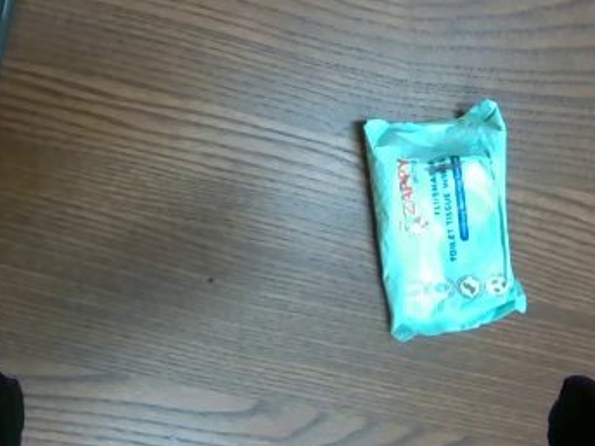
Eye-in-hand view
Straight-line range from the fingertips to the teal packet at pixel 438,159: 23.9 cm.
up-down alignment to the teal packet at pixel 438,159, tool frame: Down 4.3 cm.
